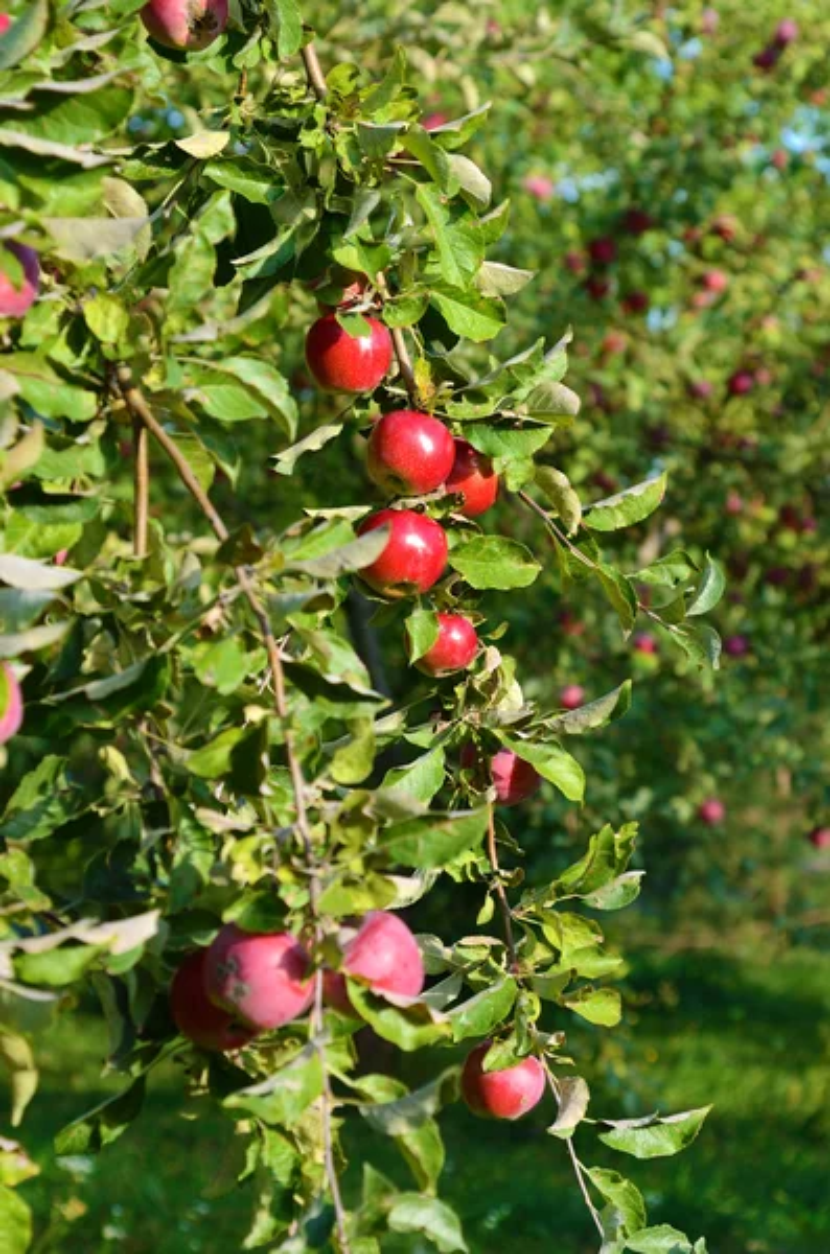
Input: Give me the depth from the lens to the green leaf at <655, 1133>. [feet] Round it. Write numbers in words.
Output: Six feet.
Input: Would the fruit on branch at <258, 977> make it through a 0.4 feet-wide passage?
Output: Yes.
